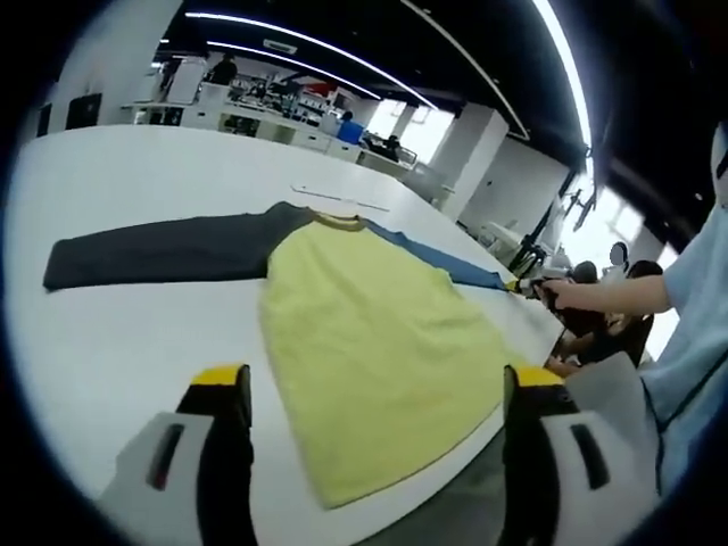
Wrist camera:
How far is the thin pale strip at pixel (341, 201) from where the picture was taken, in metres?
Close to 0.573 metres.
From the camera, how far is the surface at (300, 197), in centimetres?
The surface at (300, 197) sits about 48.6 centimetres away.
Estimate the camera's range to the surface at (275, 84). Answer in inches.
The camera is 165.3 inches from the surface at (275, 84).
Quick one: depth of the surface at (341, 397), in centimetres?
Looks like 17.4 centimetres.
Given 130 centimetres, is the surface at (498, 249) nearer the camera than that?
no
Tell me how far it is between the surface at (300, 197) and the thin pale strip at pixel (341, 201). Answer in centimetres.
It's about 11.7 centimetres.
